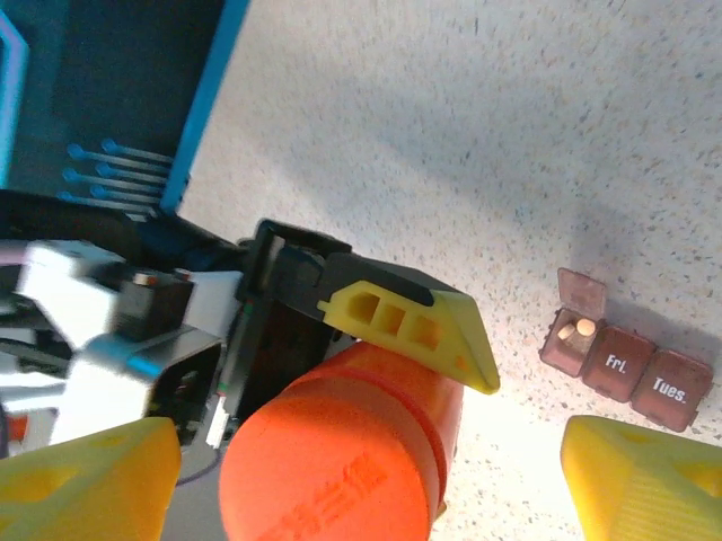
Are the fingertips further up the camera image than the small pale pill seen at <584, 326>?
no

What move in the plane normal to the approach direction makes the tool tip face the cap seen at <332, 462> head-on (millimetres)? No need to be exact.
left: 8 millimetres, down: 6 millimetres

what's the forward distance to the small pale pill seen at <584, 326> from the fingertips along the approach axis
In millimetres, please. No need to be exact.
159 millimetres

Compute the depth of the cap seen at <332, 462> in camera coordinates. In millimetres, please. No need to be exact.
95 millimetres

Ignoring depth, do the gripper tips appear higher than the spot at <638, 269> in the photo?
no

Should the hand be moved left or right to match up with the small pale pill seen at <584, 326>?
right

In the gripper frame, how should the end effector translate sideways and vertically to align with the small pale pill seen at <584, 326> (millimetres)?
right: 133 millimetres, down: 74 millimetres

